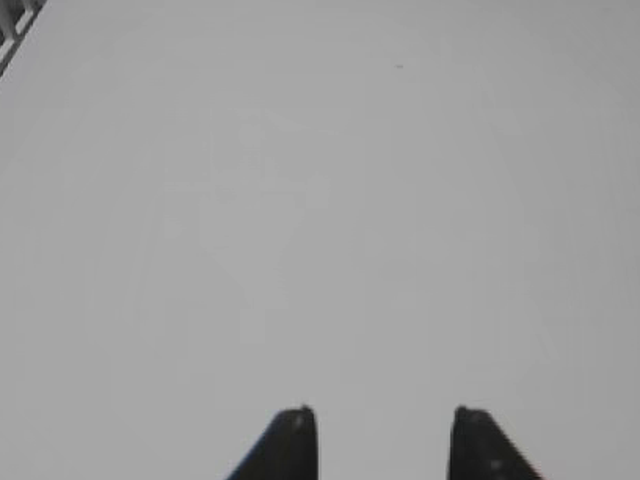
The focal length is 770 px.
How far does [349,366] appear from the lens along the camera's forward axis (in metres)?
0.377

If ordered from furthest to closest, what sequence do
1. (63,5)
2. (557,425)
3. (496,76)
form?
(63,5)
(496,76)
(557,425)

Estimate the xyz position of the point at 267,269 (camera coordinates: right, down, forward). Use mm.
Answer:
(-28, 16, 420)

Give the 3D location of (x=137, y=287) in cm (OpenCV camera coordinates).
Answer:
(-9.8, 2.6, 42.1)

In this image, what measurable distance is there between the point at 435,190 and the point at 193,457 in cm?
20.1

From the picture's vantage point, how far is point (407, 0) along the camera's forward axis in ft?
1.859

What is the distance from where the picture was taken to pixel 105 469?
35.6 cm

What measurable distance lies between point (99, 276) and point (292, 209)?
0.367 ft

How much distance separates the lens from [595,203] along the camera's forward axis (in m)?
0.431

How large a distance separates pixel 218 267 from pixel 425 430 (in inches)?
5.75

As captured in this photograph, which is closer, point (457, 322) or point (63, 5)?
point (457, 322)

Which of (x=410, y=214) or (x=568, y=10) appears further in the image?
(x=568, y=10)

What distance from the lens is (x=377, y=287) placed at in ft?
1.332

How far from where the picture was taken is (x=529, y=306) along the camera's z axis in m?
0.390

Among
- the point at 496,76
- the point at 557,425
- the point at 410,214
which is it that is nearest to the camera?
the point at 557,425

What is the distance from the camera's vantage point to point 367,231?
0.431 m

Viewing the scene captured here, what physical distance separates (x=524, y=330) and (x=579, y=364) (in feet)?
0.102

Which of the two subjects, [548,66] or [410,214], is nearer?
[410,214]

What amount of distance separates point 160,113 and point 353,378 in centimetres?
23.6

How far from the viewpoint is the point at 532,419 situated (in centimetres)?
35.0

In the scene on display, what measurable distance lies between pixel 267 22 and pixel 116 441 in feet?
1.065

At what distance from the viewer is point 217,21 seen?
0.570 m

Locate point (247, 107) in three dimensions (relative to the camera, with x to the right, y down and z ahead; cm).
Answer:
(-4.7, -8.6, 50.8)
